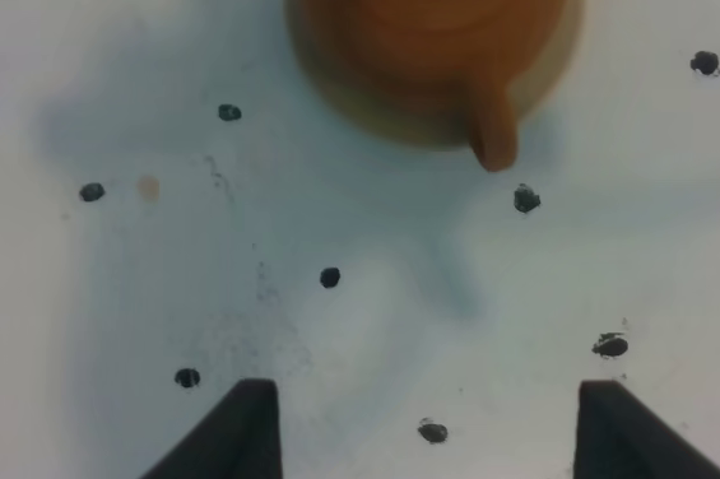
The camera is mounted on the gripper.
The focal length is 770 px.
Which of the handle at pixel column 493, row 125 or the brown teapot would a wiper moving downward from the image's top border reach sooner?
the brown teapot
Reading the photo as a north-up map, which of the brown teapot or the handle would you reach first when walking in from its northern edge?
the brown teapot
